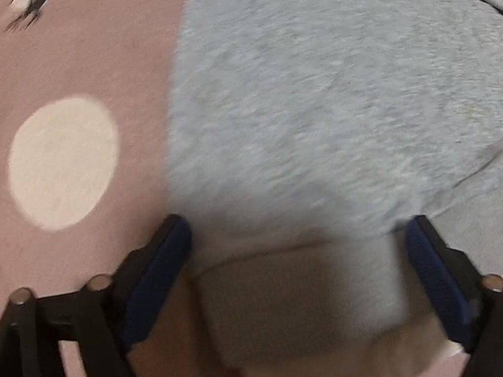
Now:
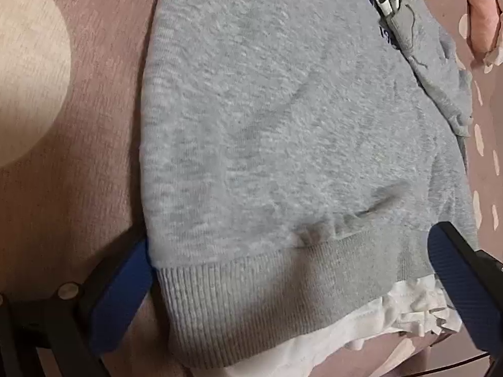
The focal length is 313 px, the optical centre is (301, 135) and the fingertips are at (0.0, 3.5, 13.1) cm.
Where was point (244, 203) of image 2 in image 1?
[286, 209]
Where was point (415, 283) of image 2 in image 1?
out of view
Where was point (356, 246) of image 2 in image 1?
[450, 223]
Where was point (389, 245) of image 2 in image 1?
out of view
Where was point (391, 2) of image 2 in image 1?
out of view
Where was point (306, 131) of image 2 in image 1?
[358, 116]
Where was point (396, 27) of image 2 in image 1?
out of view
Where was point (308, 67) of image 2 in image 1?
[342, 54]
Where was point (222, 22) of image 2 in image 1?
[237, 55]
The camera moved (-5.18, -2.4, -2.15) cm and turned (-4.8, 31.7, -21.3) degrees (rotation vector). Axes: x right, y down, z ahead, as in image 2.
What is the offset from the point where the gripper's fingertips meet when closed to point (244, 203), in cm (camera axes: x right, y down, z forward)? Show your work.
Same point in image 1: (286, 209)
Lens distortion: small
With the camera's turn undone = (286, 209) rotated by (4.8, -31.7, 21.3) degrees = (63, 146)
Disparity in x = 63 - 244 = -181 px
Pixels from centre = 63 - 301 = -238 px
Depth = (focal length * move right - pixels from centre * move ahead) / disparity = (313 * (-5.18) - (-238) * (-2.15)) / (-181) = (-1621.34 - 511.7) / (-181) = -2133.04 / (-181) = 11.8 cm
Right of the camera = (x - centre x) * depth / focal length = (244 - 301) * 11.8 / 313 = -2.1 cm
Down from the camera = (y - centre y) * depth / focal length = (203 - 135) * 11.8 / 313 = 2.6 cm
Offset = (right, down, depth) - fingertips = (-2.1, 2.6, 11.8) - (0.0, 3.5, 13.1) = (-2.1, -0.9, -1.3) cm
Is that point where the fingertips would close? maybe
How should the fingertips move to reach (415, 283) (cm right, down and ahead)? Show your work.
Same point in image 1: out of view, so can't triangulate
Estimated depth ≈ 19.0 cm
Right of the camera ≈ 8.0 cm
Down from the camera ≈ 10.3 cm
Offset = (right, down, depth) - fingertips = (8.0, 10.3, 19.0) - (0.0, 3.5, 13.1) = (8.0, 6.8, 5.9) cm
Is that point where the fingertips would close? no
